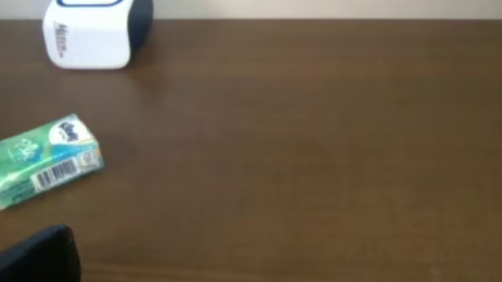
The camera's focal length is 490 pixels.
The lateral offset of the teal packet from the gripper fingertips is 19.8 cm left.
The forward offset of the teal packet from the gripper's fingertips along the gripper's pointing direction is 21.3 cm.
